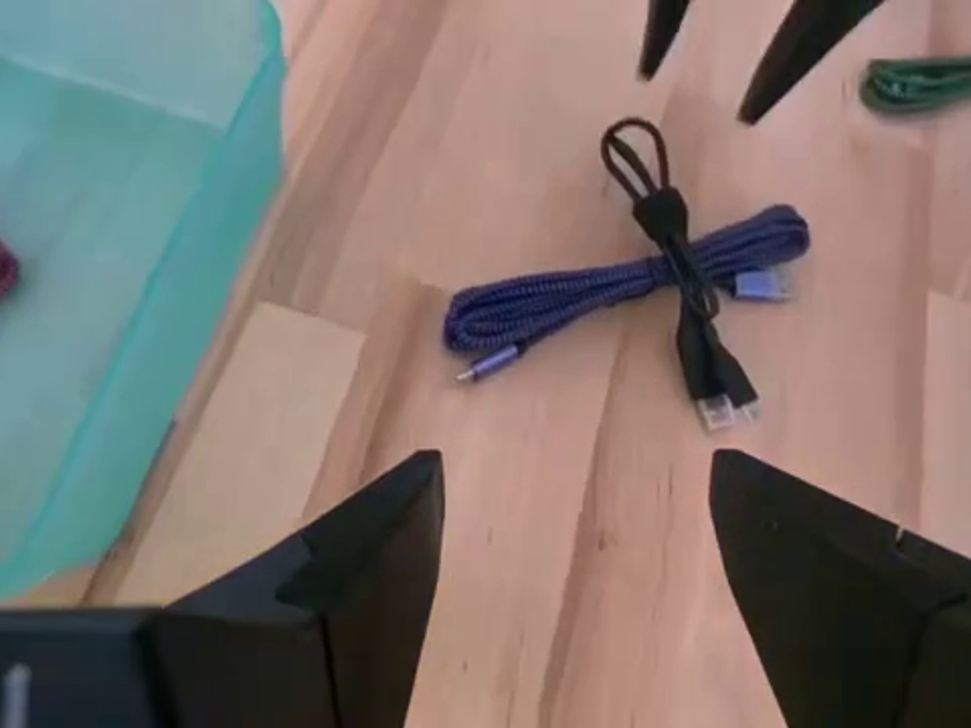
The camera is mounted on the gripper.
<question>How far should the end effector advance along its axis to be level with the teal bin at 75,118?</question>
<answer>The teal bin at 75,118 is 167 mm ahead.</answer>
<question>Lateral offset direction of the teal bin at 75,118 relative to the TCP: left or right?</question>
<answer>Confirmed: left.</answer>
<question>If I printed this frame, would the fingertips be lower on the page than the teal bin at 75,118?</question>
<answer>Yes.</answer>
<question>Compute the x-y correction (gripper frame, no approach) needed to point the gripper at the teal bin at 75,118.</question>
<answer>Shift 181 mm to the left and 61 mm up.</answer>
